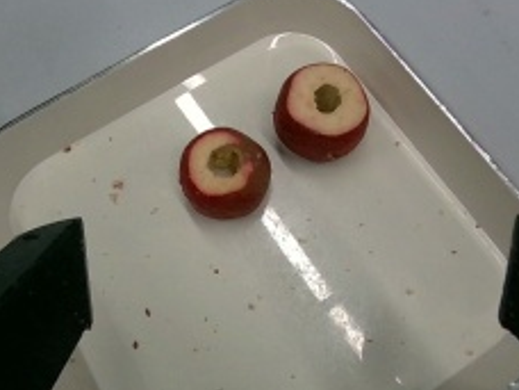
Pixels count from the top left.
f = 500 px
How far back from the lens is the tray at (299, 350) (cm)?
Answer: 15.1 cm
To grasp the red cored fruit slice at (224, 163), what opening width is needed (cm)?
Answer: 2.7 cm
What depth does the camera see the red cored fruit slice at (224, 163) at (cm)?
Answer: 15.3 cm
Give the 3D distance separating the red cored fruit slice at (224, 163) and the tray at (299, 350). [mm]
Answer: 62 mm
